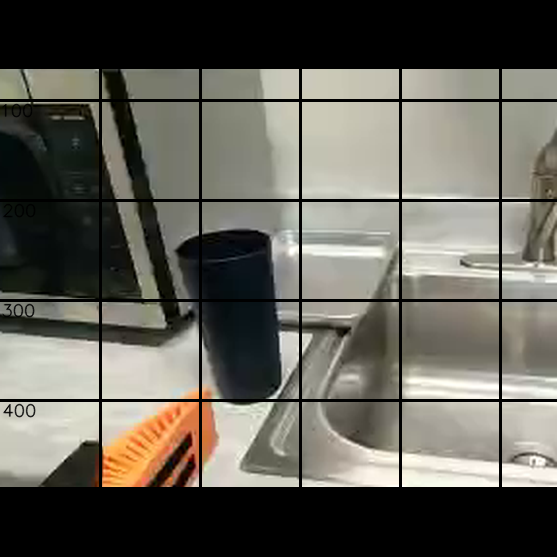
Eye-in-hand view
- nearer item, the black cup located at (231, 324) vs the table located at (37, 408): The black cup
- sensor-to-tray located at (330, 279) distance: 74.4 centimetres
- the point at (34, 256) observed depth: 64.0 centimetres
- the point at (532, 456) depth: 61.7 centimetres
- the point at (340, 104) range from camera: 83.3 centimetres
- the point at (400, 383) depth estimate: 76.3 centimetres
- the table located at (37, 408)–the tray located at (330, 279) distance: 40.4 centimetres
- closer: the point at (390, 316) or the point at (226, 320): The point at (226, 320)
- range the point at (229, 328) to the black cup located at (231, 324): 0.5 centimetres
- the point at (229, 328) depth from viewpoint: 47.4 centimetres
